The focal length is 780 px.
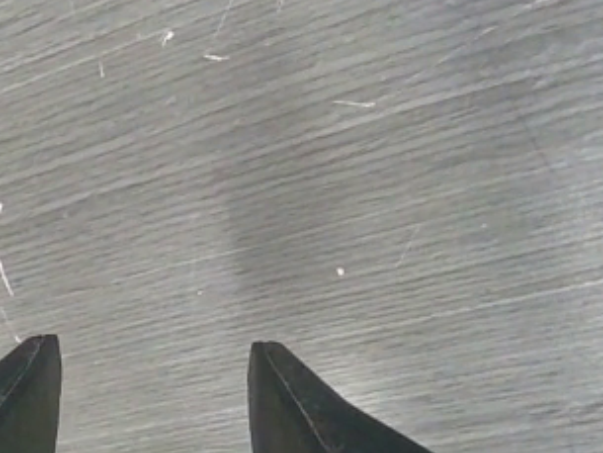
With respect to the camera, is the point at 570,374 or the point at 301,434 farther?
the point at 570,374

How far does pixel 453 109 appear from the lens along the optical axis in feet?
0.816

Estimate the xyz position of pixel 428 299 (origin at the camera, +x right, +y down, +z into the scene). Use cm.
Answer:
(3.9, 2.3, 25.4)

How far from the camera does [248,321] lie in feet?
0.860

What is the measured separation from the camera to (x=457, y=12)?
0.247 m

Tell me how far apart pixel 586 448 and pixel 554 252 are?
61 millimetres

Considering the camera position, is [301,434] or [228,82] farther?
[228,82]

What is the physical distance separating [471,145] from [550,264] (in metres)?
0.043

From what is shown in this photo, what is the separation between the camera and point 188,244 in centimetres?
26.3

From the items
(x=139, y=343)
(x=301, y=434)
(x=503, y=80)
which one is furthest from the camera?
(x=139, y=343)

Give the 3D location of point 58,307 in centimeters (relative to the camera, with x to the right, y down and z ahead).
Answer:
(-8.8, 2.9, 27.2)

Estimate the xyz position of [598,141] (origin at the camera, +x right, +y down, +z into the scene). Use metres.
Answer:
(0.084, -0.024, 0.244)

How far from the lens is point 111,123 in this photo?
0.866 feet

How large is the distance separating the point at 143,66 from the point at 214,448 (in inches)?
5.26

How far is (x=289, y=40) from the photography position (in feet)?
0.832

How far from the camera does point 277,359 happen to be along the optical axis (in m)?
0.131

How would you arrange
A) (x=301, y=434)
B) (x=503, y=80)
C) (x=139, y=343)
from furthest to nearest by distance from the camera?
(x=139, y=343) > (x=503, y=80) > (x=301, y=434)

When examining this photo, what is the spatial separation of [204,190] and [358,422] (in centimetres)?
16.9

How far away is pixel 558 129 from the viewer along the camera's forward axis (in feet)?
0.804

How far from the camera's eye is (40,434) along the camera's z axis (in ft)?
0.396

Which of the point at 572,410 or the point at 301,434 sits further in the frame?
the point at 572,410

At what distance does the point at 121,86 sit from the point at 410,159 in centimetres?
9.9
